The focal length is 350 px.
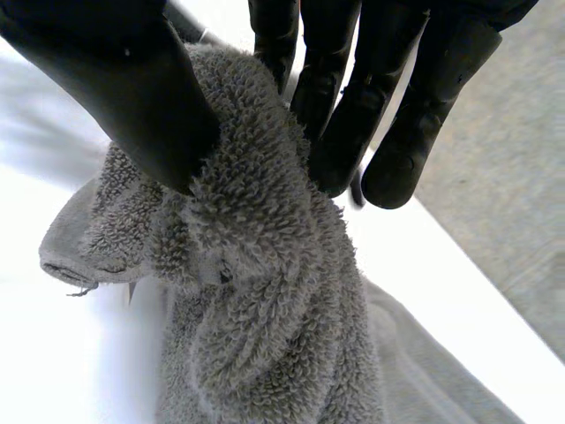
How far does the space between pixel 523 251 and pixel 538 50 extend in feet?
1.24

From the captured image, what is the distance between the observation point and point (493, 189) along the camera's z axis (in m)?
0.69

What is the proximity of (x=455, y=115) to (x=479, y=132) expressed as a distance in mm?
76

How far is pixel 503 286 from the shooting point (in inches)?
25.48

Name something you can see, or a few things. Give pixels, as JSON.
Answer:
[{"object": "towel", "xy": [256, 291]}]

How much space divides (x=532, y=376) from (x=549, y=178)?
336 millimetres

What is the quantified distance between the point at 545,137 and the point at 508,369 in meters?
0.42

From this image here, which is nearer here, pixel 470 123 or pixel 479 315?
pixel 479 315

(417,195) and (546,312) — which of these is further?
(417,195)

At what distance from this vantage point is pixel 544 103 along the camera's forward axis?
2.069 ft

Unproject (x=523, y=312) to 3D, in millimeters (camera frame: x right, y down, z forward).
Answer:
(435, 184, 614)

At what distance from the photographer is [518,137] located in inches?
25.97

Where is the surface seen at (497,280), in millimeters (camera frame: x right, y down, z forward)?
(415, 136, 657)

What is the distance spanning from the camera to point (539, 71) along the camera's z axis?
644 millimetres

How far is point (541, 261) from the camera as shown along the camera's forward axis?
603 millimetres

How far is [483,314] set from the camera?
0.55 metres

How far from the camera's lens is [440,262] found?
615 millimetres
